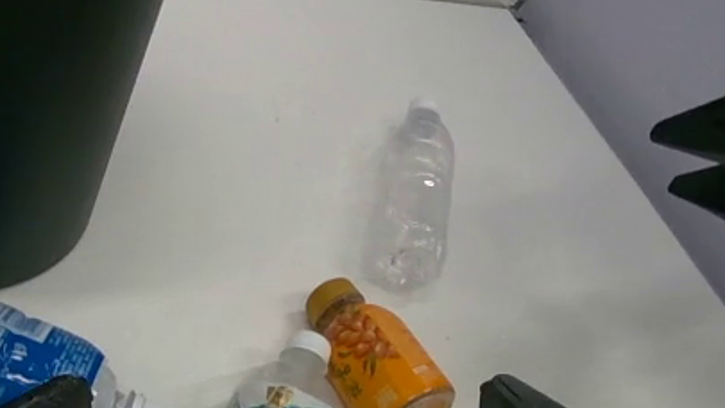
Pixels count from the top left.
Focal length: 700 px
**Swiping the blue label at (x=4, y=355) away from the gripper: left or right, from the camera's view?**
left

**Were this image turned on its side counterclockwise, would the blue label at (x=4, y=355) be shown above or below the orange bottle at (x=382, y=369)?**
below

